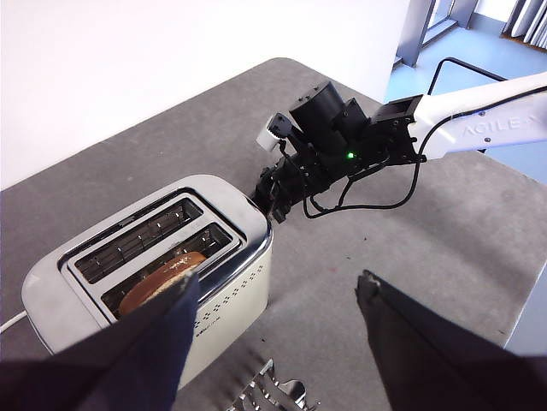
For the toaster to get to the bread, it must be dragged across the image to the right.
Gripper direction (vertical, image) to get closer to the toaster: down.
